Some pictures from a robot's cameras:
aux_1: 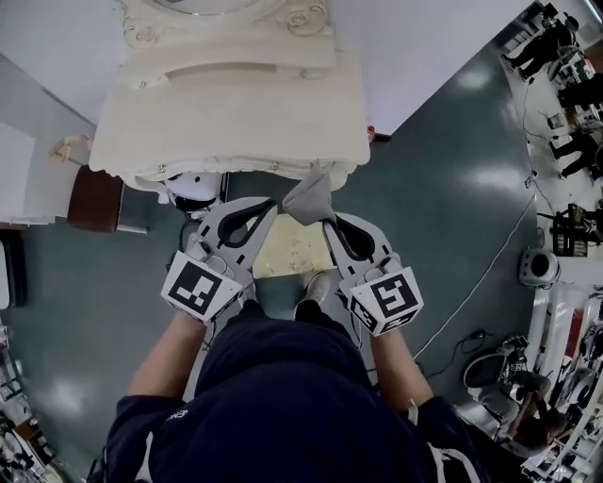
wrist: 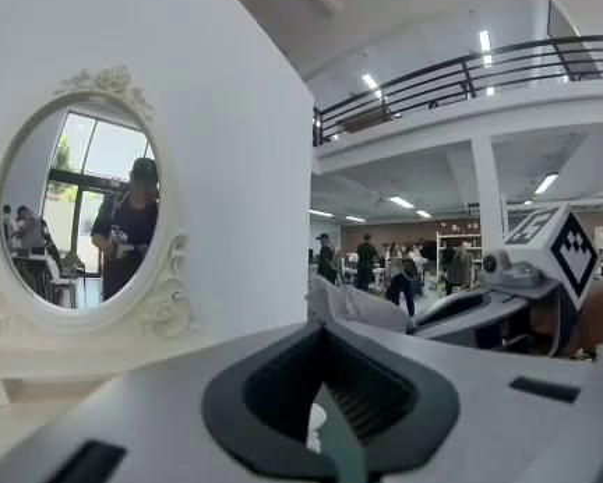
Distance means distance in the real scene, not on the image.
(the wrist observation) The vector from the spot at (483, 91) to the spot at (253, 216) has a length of 3.36 m.
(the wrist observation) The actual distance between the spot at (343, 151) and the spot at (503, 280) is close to 3.22 m.
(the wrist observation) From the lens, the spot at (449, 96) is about 1.92 m away.
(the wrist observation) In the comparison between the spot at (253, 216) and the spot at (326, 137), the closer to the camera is the spot at (253, 216).
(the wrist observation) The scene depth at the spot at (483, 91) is 1.78 m.
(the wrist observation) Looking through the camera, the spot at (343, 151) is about 3.00 m away.
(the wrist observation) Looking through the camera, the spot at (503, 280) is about 0.14 m away.
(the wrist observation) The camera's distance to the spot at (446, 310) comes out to 0.17 m.
